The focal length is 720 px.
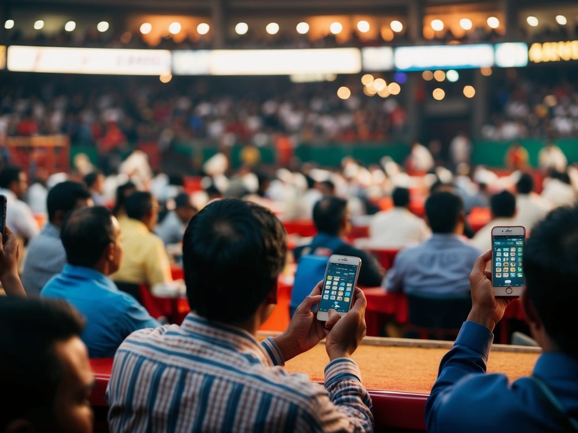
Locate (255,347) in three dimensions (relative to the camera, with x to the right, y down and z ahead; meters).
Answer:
(-0.06, 0.24, 1.32)

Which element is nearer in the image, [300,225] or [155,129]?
[300,225]

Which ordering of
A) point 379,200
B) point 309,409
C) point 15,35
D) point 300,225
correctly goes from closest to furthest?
point 309,409, point 300,225, point 379,200, point 15,35

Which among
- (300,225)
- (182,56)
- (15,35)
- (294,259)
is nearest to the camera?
(294,259)

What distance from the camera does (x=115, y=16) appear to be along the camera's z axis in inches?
756

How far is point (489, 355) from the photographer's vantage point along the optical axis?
90.1 inches

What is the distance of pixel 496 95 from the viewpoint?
19526mm

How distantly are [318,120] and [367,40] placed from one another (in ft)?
8.93

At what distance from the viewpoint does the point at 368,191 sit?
11.0m

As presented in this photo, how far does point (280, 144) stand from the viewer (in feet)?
60.7

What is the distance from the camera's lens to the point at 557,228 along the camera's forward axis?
3.89 ft

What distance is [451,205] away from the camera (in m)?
3.97

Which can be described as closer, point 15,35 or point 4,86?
point 4,86

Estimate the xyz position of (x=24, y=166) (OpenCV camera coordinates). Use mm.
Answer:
(-4760, -899, 13113)

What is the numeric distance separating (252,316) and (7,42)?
9355 mm

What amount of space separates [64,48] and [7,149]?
160 inches

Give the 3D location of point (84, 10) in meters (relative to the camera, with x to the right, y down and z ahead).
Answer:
(-5.08, -5.12, 18.05)

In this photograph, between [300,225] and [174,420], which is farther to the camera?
[300,225]

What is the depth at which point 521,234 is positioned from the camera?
5.72 feet

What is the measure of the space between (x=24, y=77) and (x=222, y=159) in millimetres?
4519

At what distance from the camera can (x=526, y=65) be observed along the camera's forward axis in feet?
51.4

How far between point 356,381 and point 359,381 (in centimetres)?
1

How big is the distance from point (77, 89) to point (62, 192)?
15.3 meters
